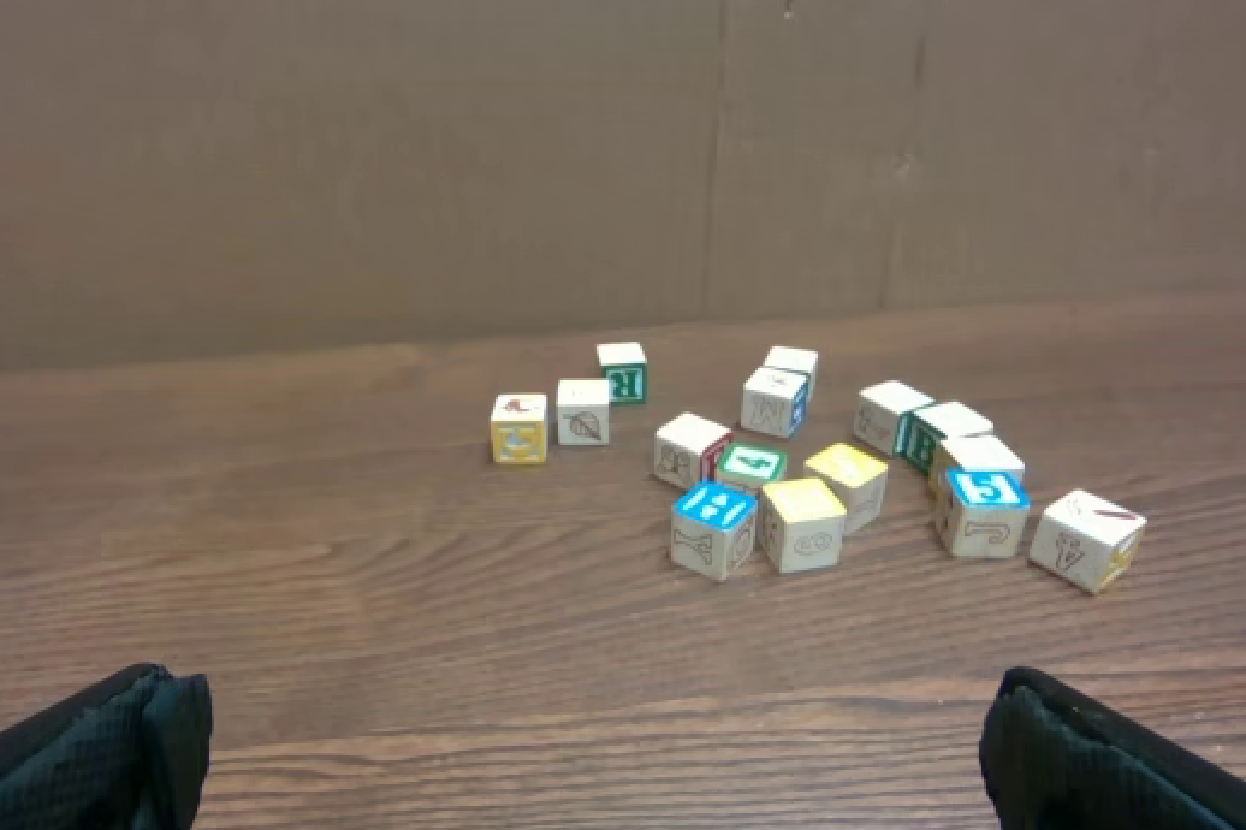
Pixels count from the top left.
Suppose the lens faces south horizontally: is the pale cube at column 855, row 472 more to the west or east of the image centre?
West.
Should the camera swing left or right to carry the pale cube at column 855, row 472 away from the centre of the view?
Left.
